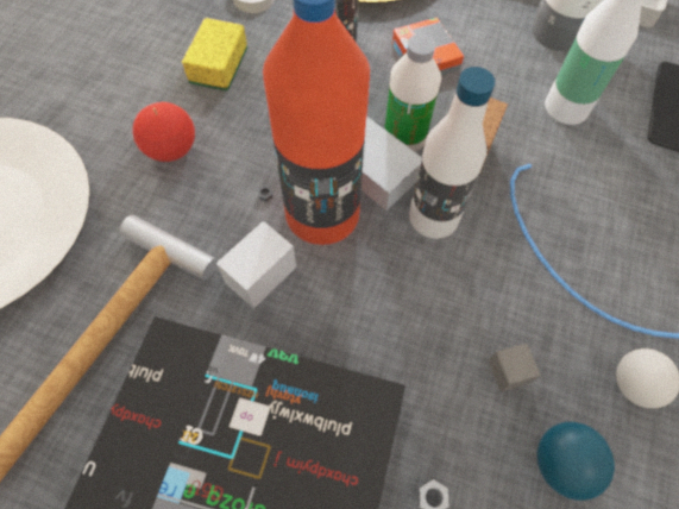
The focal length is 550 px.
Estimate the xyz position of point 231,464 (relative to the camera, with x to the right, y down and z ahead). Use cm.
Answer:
(-9.1, 17.7, 48.5)

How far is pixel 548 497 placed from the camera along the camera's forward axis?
0.527 meters

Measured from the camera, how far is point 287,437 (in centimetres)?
49.5

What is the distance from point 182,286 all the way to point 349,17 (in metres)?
0.392

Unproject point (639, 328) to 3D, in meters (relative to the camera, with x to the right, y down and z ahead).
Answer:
(0.326, 0.081, 0.593)

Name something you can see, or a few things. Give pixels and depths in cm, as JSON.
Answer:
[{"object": "box", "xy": [231, 466], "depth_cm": 48.5}, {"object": "hammer", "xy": [90, 344], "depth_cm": 56.4}, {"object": "ball", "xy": [576, 460], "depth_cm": 48.0}, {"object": "block", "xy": [514, 368], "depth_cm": 54.4}]

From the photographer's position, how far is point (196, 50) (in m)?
0.715

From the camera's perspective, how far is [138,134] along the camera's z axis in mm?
640

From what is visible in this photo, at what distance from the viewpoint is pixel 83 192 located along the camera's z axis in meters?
0.643

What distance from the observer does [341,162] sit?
0.500 meters

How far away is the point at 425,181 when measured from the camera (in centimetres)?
56.2

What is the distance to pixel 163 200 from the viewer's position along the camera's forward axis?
664 millimetres

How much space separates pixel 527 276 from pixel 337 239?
0.726 ft
